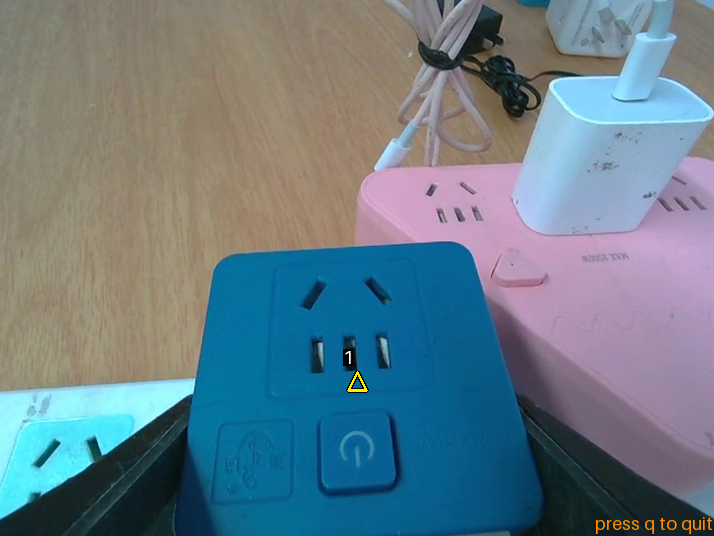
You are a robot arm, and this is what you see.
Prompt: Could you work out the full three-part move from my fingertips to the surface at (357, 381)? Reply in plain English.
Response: About 0mm right, 18mm up and 8mm back.

